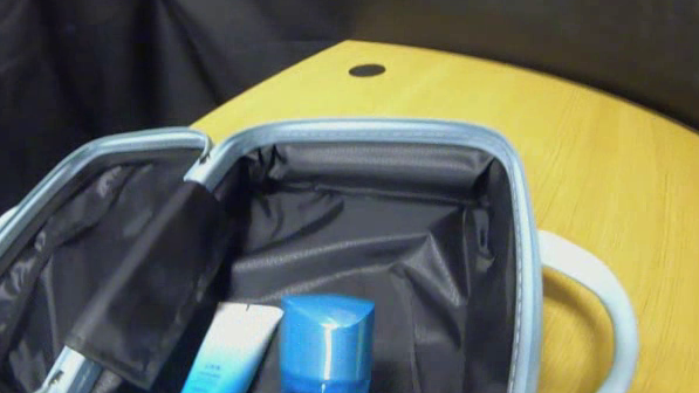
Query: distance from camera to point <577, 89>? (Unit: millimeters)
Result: 485 mm
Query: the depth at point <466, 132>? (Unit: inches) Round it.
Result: 11 in
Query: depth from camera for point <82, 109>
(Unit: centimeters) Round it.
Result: 76 cm
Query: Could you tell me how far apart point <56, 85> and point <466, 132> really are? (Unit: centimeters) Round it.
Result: 92 cm
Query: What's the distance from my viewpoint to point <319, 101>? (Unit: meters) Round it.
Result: 0.55 m
